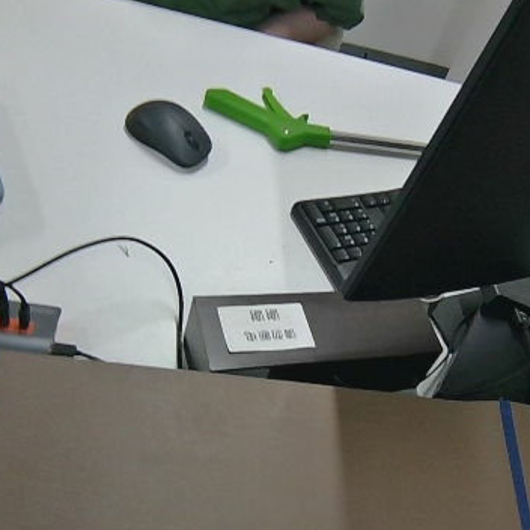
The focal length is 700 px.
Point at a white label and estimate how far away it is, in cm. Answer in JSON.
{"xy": [256, 328], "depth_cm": 60.7}
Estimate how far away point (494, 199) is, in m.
0.516
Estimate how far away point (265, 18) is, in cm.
129.3
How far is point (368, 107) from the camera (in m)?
0.999
